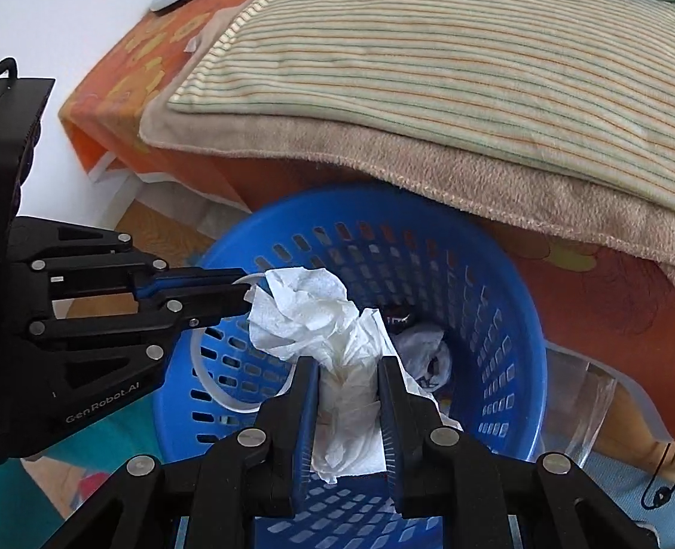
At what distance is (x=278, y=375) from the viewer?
369 mm

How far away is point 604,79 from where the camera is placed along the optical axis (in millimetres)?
142

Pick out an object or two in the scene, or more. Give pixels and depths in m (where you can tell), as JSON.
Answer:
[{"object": "white curved strip", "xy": [202, 375]}, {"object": "bed", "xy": [505, 54], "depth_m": 0.169}, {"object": "crumpled white tissue", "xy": [312, 315], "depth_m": 0.122}, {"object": "blue plastic basket", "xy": [481, 294], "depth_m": 0.232}]

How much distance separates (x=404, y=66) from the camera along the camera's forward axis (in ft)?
0.63

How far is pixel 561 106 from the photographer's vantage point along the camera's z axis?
5.72 inches

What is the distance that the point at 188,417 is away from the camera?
0.790 ft

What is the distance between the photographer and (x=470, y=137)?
0.506 ft

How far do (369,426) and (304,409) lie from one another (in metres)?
0.03

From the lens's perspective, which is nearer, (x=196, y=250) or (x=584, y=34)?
(x=584, y=34)

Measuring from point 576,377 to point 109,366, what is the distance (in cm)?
44.5

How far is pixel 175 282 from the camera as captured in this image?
6.34 inches

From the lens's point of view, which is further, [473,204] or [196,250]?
[196,250]

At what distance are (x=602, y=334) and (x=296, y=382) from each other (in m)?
0.21

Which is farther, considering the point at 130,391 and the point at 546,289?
the point at 546,289

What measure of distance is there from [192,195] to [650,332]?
75.8cm

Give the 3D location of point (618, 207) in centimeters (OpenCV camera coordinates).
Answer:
(11.9, -2.8, 12.1)

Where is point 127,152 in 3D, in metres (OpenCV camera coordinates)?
(-0.340, -0.195, 0.500)

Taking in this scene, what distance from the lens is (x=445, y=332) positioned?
1.247ft
